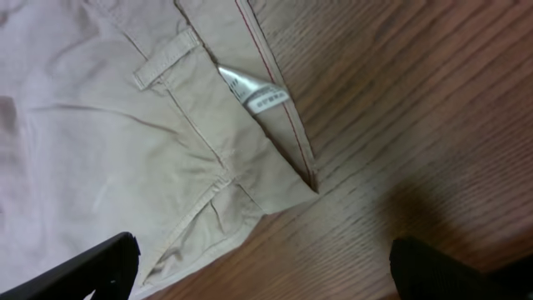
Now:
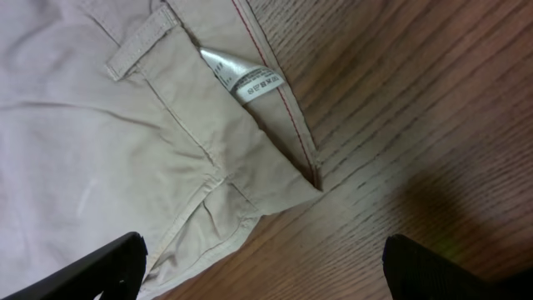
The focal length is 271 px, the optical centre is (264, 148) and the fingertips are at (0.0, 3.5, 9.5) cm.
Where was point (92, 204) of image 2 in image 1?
[108, 199]
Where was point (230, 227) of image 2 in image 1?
[234, 224]
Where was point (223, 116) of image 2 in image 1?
[235, 124]
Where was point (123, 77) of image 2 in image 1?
[148, 86]
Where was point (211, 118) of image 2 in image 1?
[224, 126]
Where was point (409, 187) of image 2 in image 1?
[393, 193]
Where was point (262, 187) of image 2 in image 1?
[265, 188]
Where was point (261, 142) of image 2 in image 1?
[267, 149]
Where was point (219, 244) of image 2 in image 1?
[223, 240]
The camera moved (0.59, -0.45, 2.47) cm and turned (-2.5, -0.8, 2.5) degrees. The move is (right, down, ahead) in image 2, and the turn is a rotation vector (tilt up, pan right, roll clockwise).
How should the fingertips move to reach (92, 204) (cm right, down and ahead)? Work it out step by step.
Match in image 1: (108, 199)
Lens distortion: small
With the camera's turn undone = (108, 199) rotated by (2.5, 0.8, -2.5) degrees = (116, 193)
Disparity in x = 116 - 92 = 24 px
Pixels from centre = 116 - 264 = -148 px
Depth = (focal length × move right - pixels from centre × move ahead) / disparity = (271 × 0.59 - (-148) × 2.47) / 24 = (159.89 - (-365.56)) / 24 = 525.45 / 24 = 21.9 cm
Right of the camera = (x - centre x) × depth / focal length = (92 - 264) × 21.9 / 271 = -13.9 cm
Down from the camera = (y - centre y) × depth / focal length = (204 - 148) × 21.9 / 271 = 4.5 cm
Offset = (right, down, depth) - fingertips = (-13.9, 4.5, 21.9) - (0.0, 3.5, 9.5) = (-13.9, 1.0, 12.4) cm
Between the fingers? no
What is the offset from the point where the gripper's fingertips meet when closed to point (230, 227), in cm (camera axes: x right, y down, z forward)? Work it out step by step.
Match in image 1: (234, 224)
Lens distortion: small
With the camera's turn undone = (234, 224) rotated by (2.5, 0.8, -2.5) degrees = (241, 212)
Disparity in y = 212 - 227 = -15 px
Pixels from centre = 212 - 148 = 64 px
Depth = (focal length × move down - pixels from centre × move ahead) / disparity = (271 × (-0.45) - 64 × 2.47) / (-15) = (-121.95 - 158.08) / (-15) = -280.03 / (-15) = 18.7 cm
Right of the camera = (x - centre x) × depth / focal length = (230 - 264) × 18.7 / 271 = -2.3 cm
Down from the camera = (y - centre y) × depth / focal length = (227 - 148) × 18.7 / 271 = 5.5 cm
Offset = (right, down, depth) - fingertips = (-2.3, 5.5, 18.7) - (0.0, 3.5, 9.5) = (-2.3, 2.0, 9.2) cm
Between the fingers? no
